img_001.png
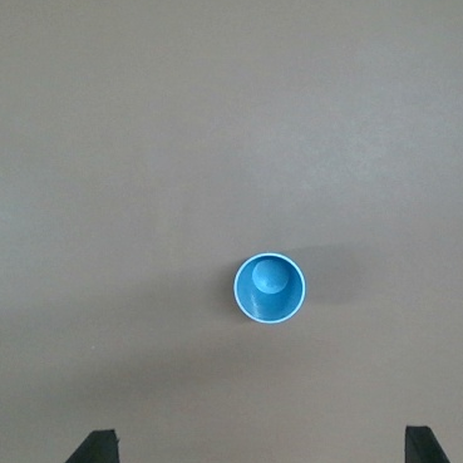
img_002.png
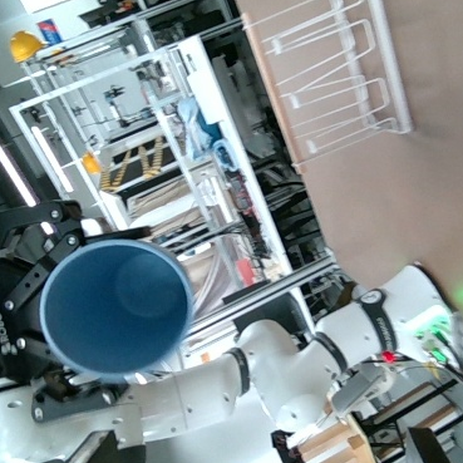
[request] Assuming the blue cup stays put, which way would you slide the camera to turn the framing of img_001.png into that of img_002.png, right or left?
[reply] right
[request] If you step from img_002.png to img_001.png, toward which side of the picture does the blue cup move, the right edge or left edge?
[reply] right edge
